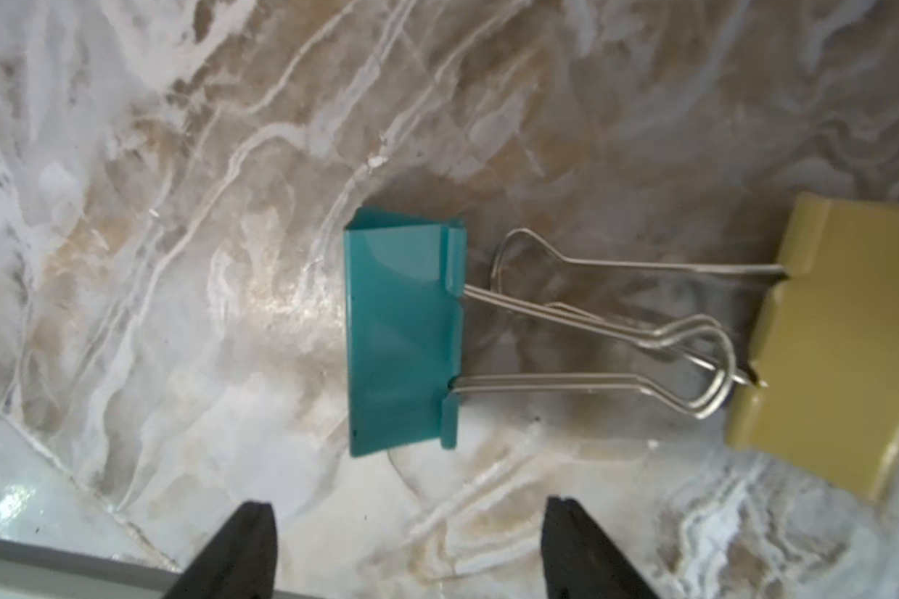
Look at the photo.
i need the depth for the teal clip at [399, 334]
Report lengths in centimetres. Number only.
10.6
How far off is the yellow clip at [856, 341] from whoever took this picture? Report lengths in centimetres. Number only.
8.9
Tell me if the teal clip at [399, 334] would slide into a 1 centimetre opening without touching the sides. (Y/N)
N.
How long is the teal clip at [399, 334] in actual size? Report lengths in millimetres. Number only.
50
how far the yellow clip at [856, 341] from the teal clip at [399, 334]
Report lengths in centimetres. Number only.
8.6
